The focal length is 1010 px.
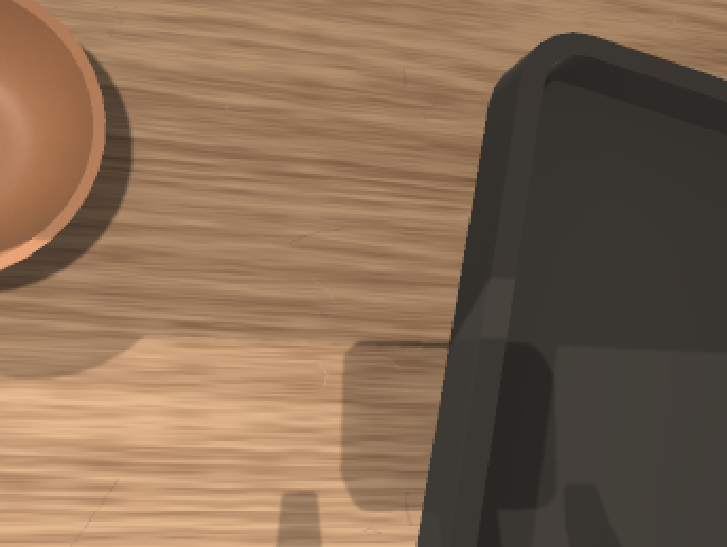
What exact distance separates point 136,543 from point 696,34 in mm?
246

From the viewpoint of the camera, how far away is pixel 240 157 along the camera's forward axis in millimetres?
292

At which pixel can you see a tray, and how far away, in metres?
(689,374), 0.320 metres

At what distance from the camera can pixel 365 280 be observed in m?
0.296

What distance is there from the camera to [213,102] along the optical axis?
0.292m

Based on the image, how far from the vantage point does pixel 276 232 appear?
0.954ft

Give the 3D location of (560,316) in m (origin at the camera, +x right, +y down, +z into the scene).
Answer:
(0.059, 0.013, 0.310)

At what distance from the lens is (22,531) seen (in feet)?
0.842

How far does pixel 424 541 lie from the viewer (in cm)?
28.2

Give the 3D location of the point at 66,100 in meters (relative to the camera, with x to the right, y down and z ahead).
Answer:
(-0.079, -0.046, 0.264)

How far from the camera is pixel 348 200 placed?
11.79 inches

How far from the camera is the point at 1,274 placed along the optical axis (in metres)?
0.266
